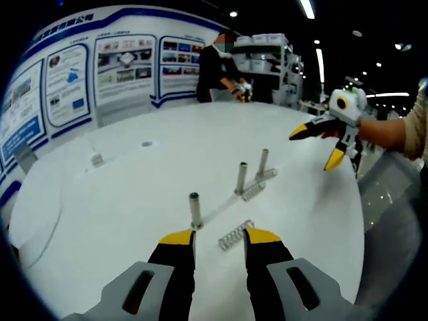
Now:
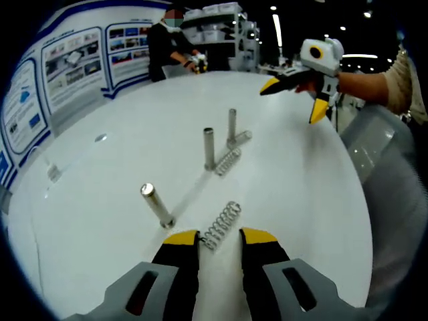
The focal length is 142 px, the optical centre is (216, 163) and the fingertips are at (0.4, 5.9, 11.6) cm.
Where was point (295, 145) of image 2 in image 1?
[312, 186]
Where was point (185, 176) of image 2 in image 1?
[218, 195]
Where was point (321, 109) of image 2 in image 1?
[337, 158]
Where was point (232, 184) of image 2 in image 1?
[253, 209]
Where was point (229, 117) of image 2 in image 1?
[262, 155]
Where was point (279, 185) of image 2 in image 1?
[289, 216]
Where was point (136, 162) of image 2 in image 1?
[178, 174]
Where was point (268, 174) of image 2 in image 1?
[283, 206]
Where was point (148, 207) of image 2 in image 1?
[188, 208]
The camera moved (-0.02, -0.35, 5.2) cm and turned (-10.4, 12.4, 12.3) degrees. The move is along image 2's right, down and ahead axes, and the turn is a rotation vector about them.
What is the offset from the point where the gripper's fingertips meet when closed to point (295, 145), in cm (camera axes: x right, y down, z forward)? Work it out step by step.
Match in image 1: (312, 186)
Lens distortion: too large to triangulate
Estimated depth ≈ 23.5 cm
Right of the camera ≈ 14.7 cm
Down from the camera ≈ -3.4 cm
From the fingertips = (right, down, depth) − fingertips = (14.7, -3.4, 23.5) − (0.4, 5.9, 11.6) = (14.3, -9.3, 11.9) cm
If I closed now, would that point be between the fingertips? no
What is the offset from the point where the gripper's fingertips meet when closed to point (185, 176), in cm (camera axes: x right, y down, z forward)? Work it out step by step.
Match in image 1: (218, 195)
Lens distortion: small
Without the rotation = (218, 195) rotated by (10.4, -12.4, -12.3) degrees = (191, 171)
Disparity in x = 191 − 185 = 6 px, too small to triangulate
Estimated depth ≈ 18.3 cm
Right of the camera = (x − centre x) × depth ÷ focal length = (185 − 216) × 18.3 ÷ 142 = -4.0 cm
Down from the camera = (y − centre y) × depth ÷ focal length = (176 − 163) × 18.3 ÷ 142 = 1.7 cm
From the fingertips = (right, down, depth) − fingertips = (-4.0, 1.7, 18.3) − (0.4, 5.9, 11.6) = (-4.4, -4.2, 6.7) cm
If I closed now, would that point be between the fingertips? no
